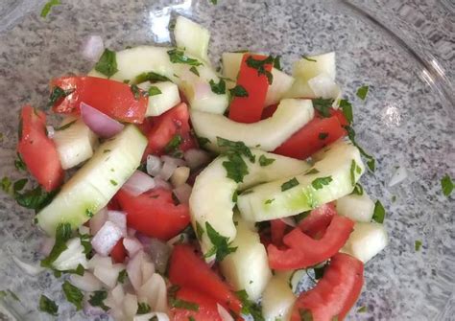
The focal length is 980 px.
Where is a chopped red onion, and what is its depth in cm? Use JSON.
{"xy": [100, 122], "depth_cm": 37.6}
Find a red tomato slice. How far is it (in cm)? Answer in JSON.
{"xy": [101, 98], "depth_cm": 37.6}
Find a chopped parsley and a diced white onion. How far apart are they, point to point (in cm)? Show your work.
Chopped parsley: at (218, 244), depth ≈ 36.5 cm
Diced white onion: at (138, 183), depth ≈ 37.7 cm
Difference in the image plane ≈ 3.8 cm
Depth difference = 37.7 − 36.5 = 1.2 cm
Straight-line distance = √(difference in the image plane² + depth difference²) = √(3.8² + 1.2²) = 4.0 cm
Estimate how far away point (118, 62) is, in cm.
39.5
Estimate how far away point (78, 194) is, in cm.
36.1
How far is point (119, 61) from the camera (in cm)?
39.5
